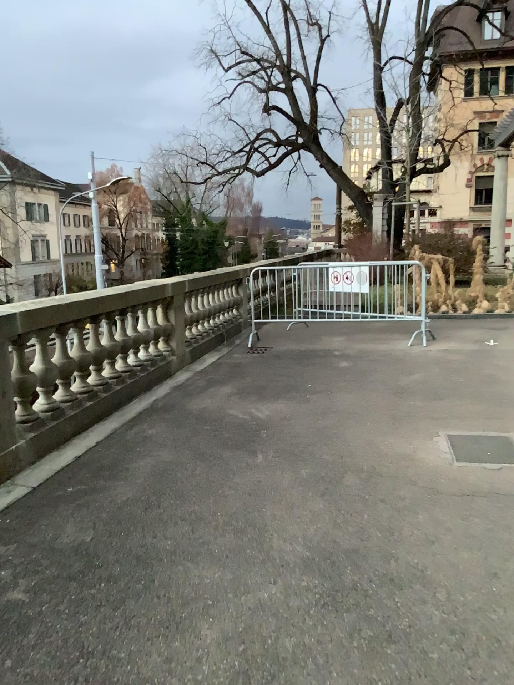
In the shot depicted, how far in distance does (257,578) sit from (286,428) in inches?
80.2

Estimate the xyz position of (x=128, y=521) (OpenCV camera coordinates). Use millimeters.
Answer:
(-681, 999, 3039)

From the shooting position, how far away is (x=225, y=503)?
3.22m

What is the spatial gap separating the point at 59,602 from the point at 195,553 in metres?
0.63

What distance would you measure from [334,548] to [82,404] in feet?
9.01

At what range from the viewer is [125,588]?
245 cm

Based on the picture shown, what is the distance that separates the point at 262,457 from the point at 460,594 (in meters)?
1.79

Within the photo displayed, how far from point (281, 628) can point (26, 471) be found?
2.29 meters

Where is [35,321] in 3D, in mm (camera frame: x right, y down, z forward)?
(-1549, -97, 3982)

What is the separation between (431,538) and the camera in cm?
274

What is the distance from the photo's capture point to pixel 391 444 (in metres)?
4.00

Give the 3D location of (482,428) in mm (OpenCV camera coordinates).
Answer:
(1679, 692, 4223)

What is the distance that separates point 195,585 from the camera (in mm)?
2443

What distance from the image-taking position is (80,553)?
108 inches

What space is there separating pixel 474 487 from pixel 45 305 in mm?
3154

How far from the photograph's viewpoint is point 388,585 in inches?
93.7

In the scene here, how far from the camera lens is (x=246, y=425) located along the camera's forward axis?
15.1 feet

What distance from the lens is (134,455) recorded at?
13.2 ft
